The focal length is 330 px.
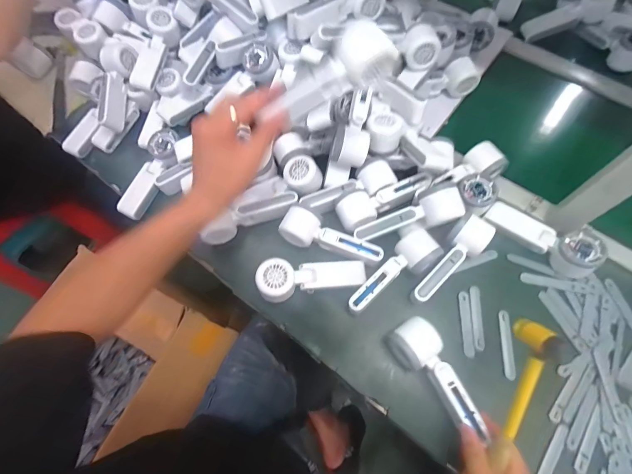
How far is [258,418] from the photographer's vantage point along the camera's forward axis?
1.867 feet

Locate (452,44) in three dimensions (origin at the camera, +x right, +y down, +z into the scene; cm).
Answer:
(24.7, -34.8, 60.1)

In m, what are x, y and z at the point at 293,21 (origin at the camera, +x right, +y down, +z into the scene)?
(-0.038, -0.365, 0.564)

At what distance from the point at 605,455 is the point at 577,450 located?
3.3 cm

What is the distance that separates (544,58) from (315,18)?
1.661 feet

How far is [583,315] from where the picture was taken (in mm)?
493

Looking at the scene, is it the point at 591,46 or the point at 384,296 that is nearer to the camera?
the point at 384,296

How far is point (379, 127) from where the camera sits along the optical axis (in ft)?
1.766

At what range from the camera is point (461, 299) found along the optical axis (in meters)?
0.509

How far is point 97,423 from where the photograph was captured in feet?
2.490

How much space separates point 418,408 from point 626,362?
0.300 metres

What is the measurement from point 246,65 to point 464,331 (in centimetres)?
57.4

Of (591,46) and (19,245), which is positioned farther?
(19,245)

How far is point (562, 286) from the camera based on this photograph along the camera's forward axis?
1.669 ft

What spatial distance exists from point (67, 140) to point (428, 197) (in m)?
0.662

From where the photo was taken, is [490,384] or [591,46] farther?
[591,46]

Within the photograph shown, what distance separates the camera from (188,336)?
72.6 centimetres

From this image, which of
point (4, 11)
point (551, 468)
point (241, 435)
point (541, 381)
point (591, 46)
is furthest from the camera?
point (4, 11)

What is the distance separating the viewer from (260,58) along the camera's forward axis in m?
0.597

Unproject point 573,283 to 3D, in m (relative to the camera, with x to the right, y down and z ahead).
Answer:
(0.394, 0.071, 0.508)

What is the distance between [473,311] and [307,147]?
0.379m

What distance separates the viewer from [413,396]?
0.465 metres

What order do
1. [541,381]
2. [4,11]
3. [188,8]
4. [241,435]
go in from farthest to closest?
[4,11], [188,8], [241,435], [541,381]
